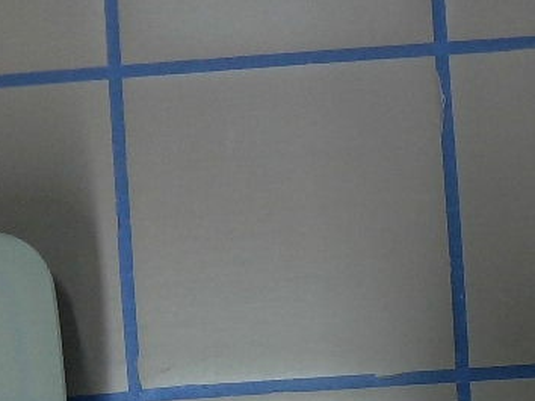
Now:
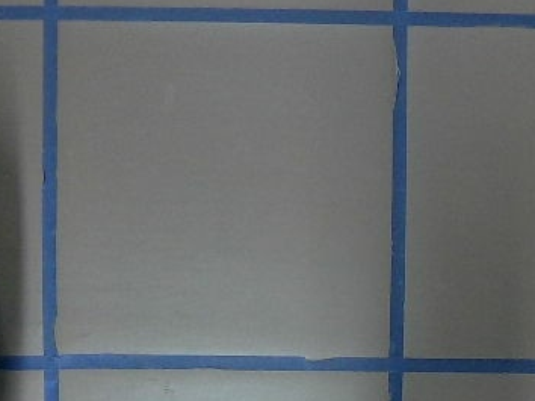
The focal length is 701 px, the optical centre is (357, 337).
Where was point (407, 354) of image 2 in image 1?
[472, 364]
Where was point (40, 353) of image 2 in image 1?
[125, 389]
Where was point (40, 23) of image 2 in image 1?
[105, 82]
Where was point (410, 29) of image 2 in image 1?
[451, 58]
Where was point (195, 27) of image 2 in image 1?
[250, 74]
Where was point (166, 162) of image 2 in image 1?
[232, 201]
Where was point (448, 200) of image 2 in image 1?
[499, 215]
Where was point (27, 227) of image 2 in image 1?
[107, 272]
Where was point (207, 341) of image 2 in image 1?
[281, 366]
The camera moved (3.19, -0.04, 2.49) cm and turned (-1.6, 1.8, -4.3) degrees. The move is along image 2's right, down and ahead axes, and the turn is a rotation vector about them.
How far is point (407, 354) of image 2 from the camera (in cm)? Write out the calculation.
Same point in image 1: (472, 364)
Lens distortion: small
Without the rotation = (472, 364) rotated by (1.6, -1.8, 4.3) degrees = (448, 352)
Disparity in x = 448 - 407 = 41 px
Pixels from centre = 448 - 357 = 91 px
Depth = (focal length * move right - pixels from centre * move ahead) / disparity = (701 * 3.19 - 91 * 2.49) / 41 = (2236.19 - 226.59) / 41 = 2009.6 / 41 = 49.0 cm
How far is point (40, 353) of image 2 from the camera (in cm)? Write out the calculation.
Same point in image 1: (125, 389)
Lens distortion: small
Without the rotation = (125, 389) rotated by (1.6, -1.8, 4.3) degrees = (98, 351)
Disparity in x = 98 - 40 = 58 px
Pixels from centre = 98 - 357 = -259 px
Depth = (focal length * move right - pixels from centre * move ahead) / disparity = (701 * 3.19 - (-259) * 2.49) / 58 = (2236.19 - (-644.91)) / 58 = 2881.1 / 58 = 49.7 cm
